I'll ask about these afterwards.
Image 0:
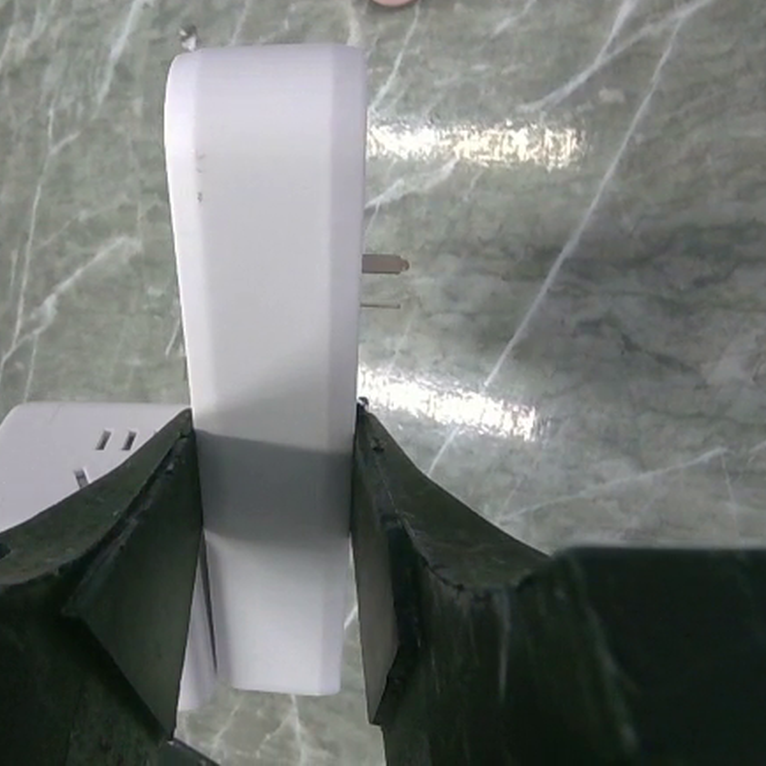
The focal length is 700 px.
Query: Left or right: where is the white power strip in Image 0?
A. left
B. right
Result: A
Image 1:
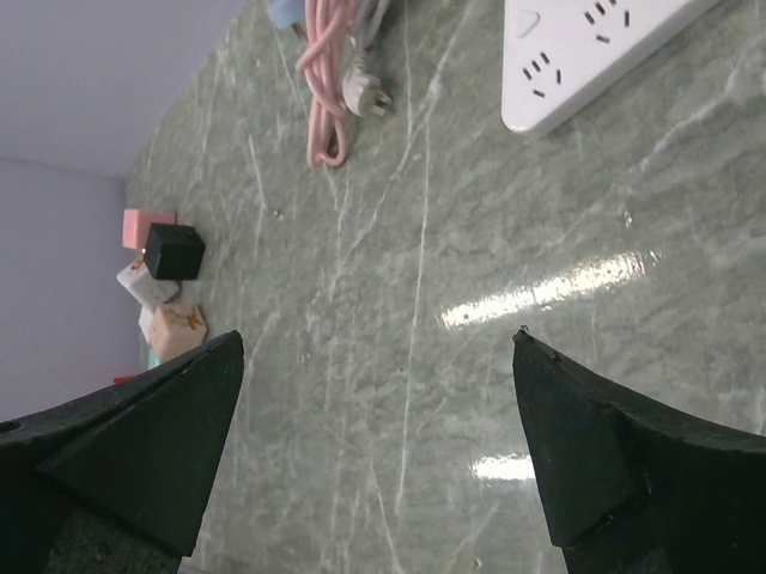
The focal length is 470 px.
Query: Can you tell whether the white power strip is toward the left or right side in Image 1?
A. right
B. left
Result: A
